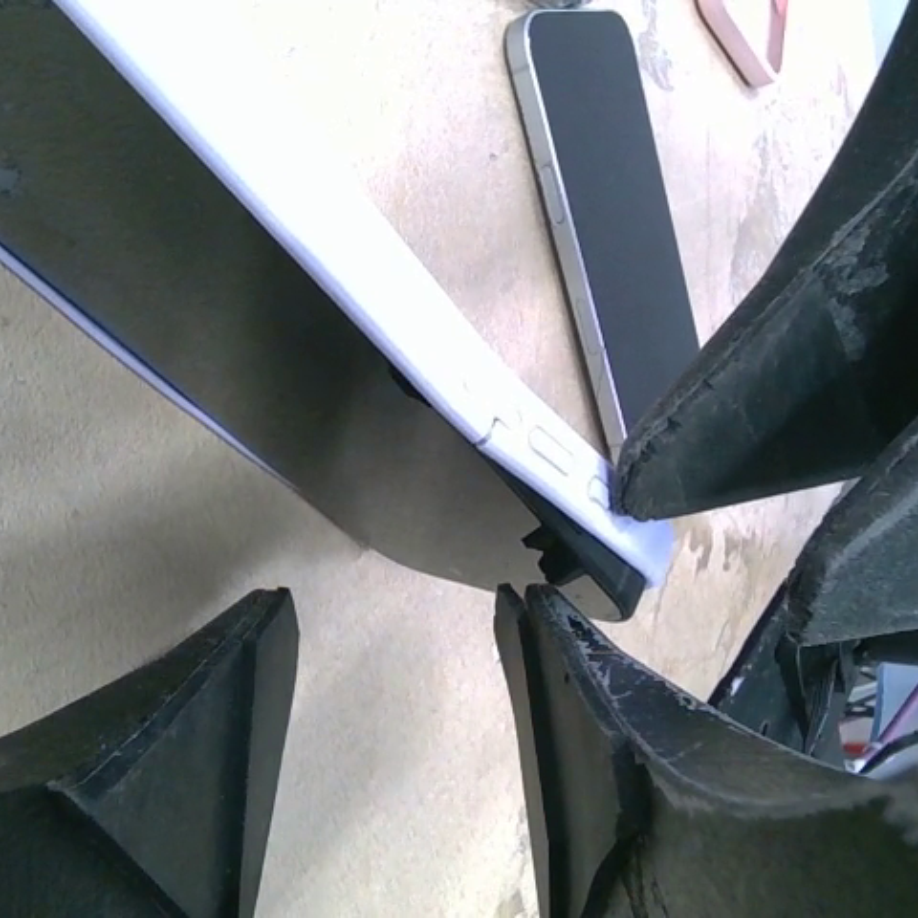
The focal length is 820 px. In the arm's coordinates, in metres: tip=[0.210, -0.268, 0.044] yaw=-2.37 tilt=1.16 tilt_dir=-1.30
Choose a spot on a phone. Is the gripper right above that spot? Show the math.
Phone: at (568, 46)
Spot straight below the gripper: (405, 605)
Error right in the image: about 0.091 m
Error up in the image: about 0.162 m
Image right, in the arm's axes = (cos(yaw), sin(yaw)) = (cos(-2.37), sin(-2.37)) = (-0.717, -0.697)
Image up, in the arm's axes = (-sin(yaw), cos(yaw)) = (0.697, -0.717)
Move = error right * image right + error up * image up = 0.091 * (-0.717, -0.697) + 0.162 * (0.697, -0.717) = (0.048, -0.180) m
Target = tip + move = (0.210, -0.268) + (0.048, -0.180) = (0.258, -0.448) m
Length of the move = sqrt(0.048^2 + (-0.180)^2) = 0.186 m
Lined up (within 0.02 m)? 0.186 >= 0.02, so no
